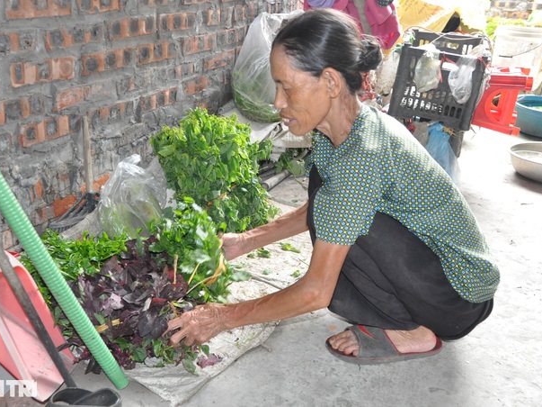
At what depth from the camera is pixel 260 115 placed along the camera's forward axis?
377 cm

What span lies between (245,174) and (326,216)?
1.20 metres

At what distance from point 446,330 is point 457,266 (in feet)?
1.12

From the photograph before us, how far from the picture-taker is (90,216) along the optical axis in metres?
2.52

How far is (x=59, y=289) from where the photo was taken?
1.49 m

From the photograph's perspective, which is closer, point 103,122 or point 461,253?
point 461,253

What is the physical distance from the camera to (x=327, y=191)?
5.96ft

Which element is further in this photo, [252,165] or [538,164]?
[538,164]

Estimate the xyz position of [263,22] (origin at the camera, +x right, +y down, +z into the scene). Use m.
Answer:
(-0.05, -1.31, 3.89)

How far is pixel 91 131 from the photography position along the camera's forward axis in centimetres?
268

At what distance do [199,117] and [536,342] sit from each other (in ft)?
6.34

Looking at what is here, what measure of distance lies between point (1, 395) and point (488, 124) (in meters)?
3.48

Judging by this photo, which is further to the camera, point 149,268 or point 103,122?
point 103,122

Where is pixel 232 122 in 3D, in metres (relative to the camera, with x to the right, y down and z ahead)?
(-0.21, -0.45, 2.98)

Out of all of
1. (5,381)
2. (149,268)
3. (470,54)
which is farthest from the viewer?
(470,54)

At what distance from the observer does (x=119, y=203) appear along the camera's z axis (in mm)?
2543

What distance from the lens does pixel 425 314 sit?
82.4 inches

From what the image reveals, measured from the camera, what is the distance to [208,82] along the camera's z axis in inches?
146

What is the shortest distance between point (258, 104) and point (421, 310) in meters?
2.10

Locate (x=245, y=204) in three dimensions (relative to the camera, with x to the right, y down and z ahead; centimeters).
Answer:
(-14, 1, 298)

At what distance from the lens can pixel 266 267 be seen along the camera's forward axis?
9.07 feet

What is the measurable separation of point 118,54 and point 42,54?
0.51 meters

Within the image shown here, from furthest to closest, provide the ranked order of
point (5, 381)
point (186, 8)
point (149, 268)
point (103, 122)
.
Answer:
1. point (186, 8)
2. point (103, 122)
3. point (149, 268)
4. point (5, 381)
